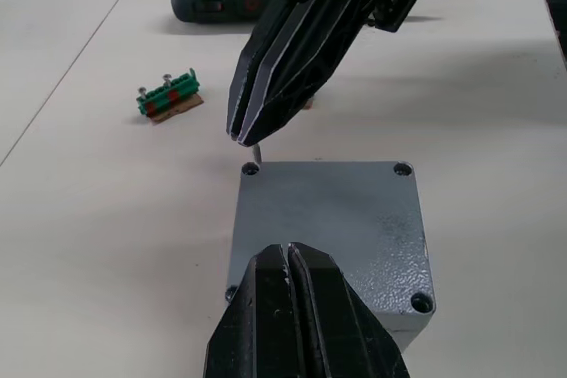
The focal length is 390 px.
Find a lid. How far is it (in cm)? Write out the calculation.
Position in the image: (336, 227)
Edge pixels: (232, 236), (428, 258)
Span in the image = √((428 − 232)² + (258 − 236)²) = 197 px
Physical span ≈ 7.1 cm
Distance = focal length × physical span / span in the image = 390 × 7.1 / 197 = 14.1 cm
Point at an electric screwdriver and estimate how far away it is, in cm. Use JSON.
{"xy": [215, 3], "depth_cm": 33.0}
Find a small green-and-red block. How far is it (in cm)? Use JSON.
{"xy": [169, 93], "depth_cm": 29.3}
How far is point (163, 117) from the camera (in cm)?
29.6
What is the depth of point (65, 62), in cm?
36.2
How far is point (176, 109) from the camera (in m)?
0.299
